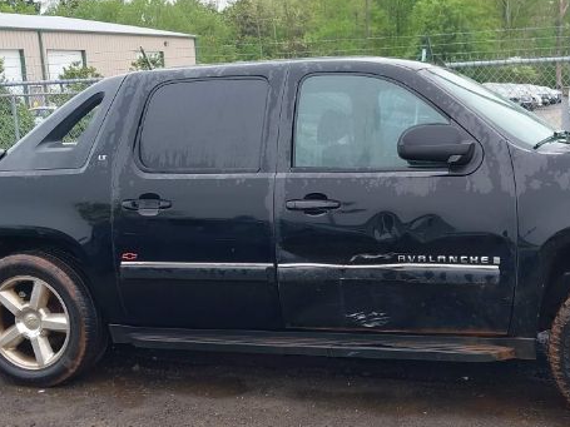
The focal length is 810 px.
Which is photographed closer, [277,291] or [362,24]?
[277,291]

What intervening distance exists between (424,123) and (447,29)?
41073mm

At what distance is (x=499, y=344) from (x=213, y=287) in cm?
152

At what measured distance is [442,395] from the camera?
4368 millimetres

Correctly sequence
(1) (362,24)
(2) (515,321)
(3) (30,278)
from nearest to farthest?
(2) (515,321)
(3) (30,278)
(1) (362,24)

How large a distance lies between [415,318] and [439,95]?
3.68 feet

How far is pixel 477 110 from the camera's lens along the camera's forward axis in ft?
13.1

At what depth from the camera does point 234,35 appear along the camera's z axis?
153ft

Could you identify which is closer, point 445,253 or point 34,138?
point 445,253

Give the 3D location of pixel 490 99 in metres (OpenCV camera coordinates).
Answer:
(1.14, -0.63, 4.42)

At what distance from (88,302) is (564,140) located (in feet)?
9.24

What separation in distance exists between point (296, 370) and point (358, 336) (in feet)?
2.95

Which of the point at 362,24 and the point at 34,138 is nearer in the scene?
the point at 34,138

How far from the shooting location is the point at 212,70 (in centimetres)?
455

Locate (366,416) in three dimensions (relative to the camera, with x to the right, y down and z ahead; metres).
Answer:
(0.42, 1.05, 4.13)

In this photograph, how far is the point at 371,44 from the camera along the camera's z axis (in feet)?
134

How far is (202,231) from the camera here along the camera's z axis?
14.1 ft

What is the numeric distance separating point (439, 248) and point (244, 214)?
3.37 ft

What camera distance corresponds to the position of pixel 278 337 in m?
4.29

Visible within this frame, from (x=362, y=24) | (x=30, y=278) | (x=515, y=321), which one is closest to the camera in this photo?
(x=515, y=321)

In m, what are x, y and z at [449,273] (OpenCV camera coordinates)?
(0.80, 0.29, 3.87)

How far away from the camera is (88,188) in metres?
4.56

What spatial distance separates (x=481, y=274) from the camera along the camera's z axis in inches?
150
